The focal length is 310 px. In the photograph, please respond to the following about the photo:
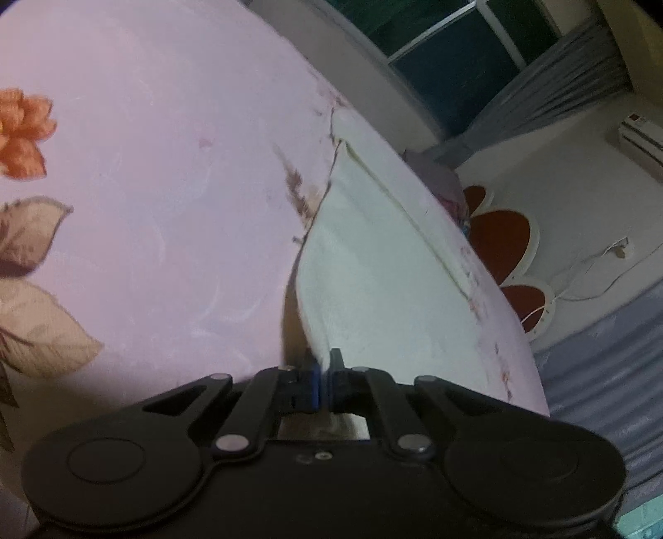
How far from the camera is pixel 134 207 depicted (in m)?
0.12

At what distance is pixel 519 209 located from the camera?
5.569 feet

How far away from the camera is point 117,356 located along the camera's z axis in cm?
9.4

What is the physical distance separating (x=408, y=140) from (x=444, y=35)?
873 mm

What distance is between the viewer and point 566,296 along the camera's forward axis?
1.21 meters

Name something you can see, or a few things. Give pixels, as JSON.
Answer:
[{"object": "pale pink floral bedsheet", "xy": [165, 186]}, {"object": "window", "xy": [456, 45]}, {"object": "white cloth", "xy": [373, 265]}]

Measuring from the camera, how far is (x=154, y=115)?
0.14 m

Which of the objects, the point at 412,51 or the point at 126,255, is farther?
the point at 412,51

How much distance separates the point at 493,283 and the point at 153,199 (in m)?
1.12

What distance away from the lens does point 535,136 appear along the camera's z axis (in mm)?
1834

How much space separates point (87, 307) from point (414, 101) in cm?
227.9

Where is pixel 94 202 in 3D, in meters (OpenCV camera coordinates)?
(-0.101, -0.035, 0.100)

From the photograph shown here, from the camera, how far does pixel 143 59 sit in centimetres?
14.6

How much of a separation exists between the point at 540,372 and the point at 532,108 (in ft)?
6.14

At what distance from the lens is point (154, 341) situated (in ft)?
0.36

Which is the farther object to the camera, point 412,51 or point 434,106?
point 434,106

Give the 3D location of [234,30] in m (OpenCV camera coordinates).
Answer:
(-0.148, -0.387, 0.334)
